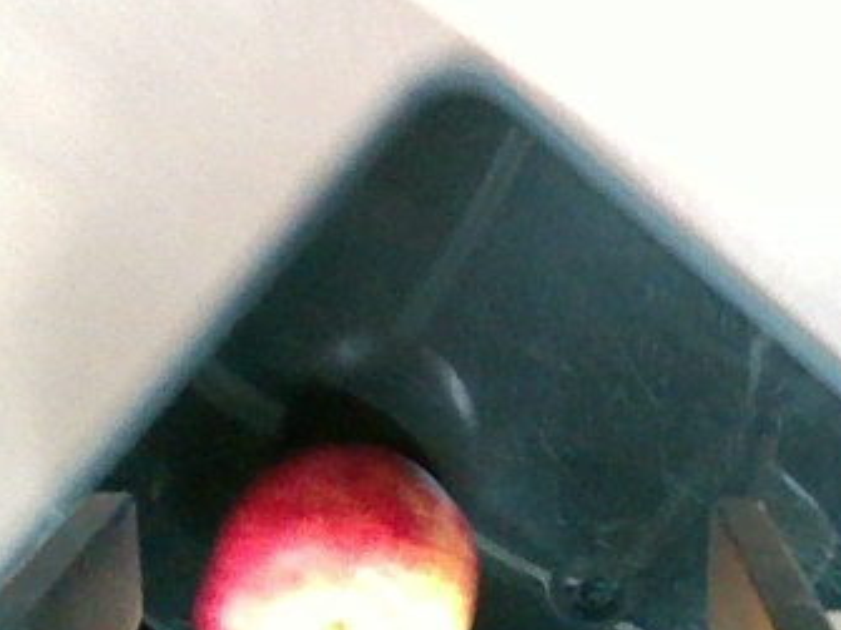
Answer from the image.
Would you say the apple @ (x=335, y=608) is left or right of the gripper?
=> left
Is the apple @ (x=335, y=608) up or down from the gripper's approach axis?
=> down
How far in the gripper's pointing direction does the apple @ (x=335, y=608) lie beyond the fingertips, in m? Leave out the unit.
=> 0.077
